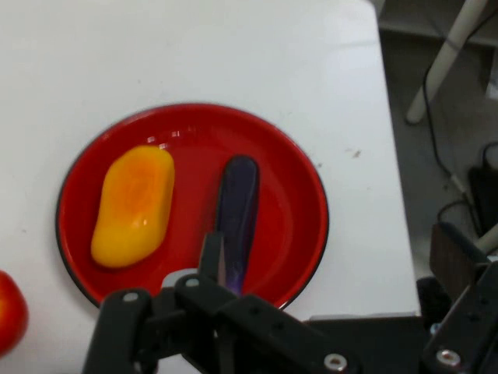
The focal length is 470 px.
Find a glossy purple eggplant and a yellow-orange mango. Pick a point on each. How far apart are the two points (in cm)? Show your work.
Glossy purple eggplant: pixel (237, 205), depth ≈ 41.8 cm
Yellow-orange mango: pixel (135, 205), depth ≈ 40.4 cm
Difference across the image ≈ 8.7 cm
Depth difference = 41.8 - 40.4 = 1.4 cm
Straight-line distance = √(difference across the image² + depth difference²) = √(8.7² + 1.4²) = 8.8 cm
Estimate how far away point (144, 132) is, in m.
0.490
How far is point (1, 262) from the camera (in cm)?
42.1
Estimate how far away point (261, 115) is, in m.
0.546
